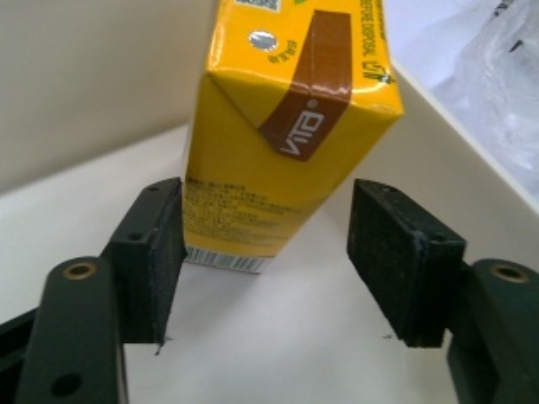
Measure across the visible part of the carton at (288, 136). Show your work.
Physical span ≈ 4.2 cm
Endpoints: (191, 136), (379, 136)
Span in the image = 379 - 191 = 188 px
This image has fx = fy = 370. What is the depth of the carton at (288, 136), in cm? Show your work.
Depth = focal length · physical span / span in the image = 370 · 4.2 / 188 = 8.3 cm
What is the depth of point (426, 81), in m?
0.25
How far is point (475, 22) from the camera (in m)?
0.29
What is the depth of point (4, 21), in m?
0.11
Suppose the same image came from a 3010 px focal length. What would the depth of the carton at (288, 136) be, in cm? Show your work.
Depth = focal length · physical span / span in the image = 3010 · 4.2 / 188 = 67.2 cm
